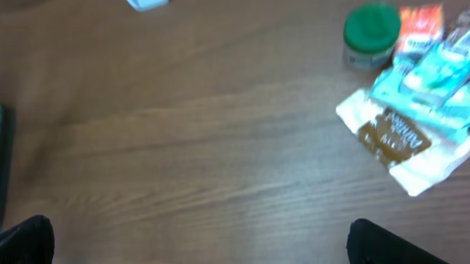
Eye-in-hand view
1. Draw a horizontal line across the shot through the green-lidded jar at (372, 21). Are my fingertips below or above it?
below
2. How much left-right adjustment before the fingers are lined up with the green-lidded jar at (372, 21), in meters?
right 0.211m
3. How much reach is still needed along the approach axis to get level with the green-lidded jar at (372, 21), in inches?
12.9in
